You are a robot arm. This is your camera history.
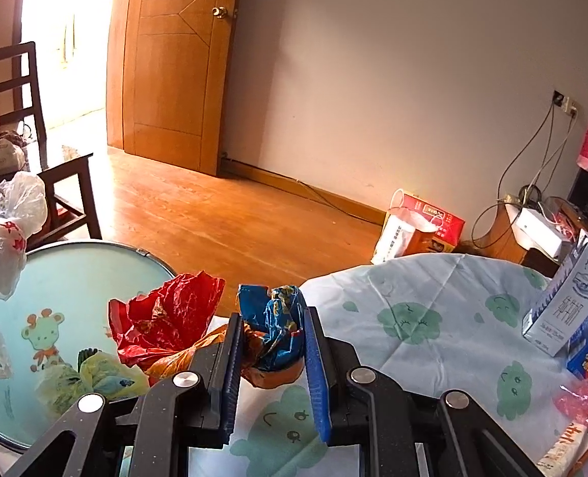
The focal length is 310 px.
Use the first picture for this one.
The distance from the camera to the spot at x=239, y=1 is 1.4m.
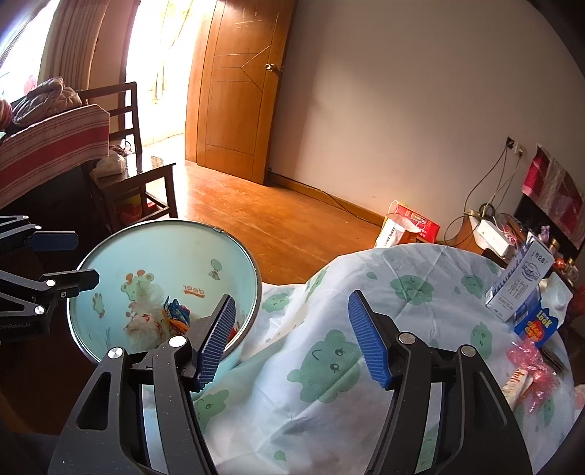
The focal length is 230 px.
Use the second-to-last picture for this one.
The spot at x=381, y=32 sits 1.3m from the camera.
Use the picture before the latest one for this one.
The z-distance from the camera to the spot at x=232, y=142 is 1.8m.
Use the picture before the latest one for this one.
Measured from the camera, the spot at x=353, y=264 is 1.4m away.
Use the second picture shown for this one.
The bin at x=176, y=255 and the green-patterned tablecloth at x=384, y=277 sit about 0.3m from each other.
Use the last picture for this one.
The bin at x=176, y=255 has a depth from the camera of 0.3m.
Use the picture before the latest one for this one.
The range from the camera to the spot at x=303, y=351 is 0.1m.
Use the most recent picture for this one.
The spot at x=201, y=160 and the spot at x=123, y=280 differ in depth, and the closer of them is the spot at x=123, y=280.
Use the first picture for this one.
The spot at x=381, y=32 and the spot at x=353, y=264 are 1.1m apart.
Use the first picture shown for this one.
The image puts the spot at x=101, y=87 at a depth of 2.8m.
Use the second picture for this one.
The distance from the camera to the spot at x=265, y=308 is 0.5m.
